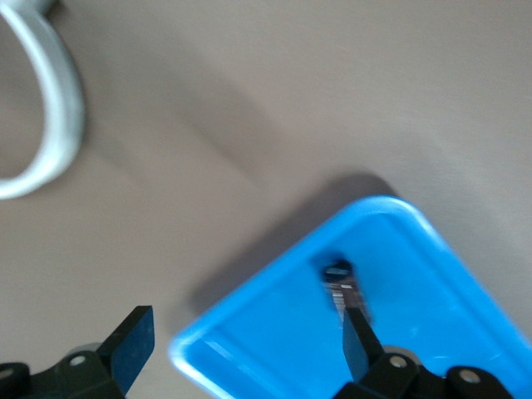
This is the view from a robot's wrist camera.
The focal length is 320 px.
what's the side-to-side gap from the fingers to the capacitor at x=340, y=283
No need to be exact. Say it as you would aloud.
right sixty-nine millimetres
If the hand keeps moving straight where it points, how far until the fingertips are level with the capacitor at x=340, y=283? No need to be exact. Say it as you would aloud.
ninety-seven millimetres
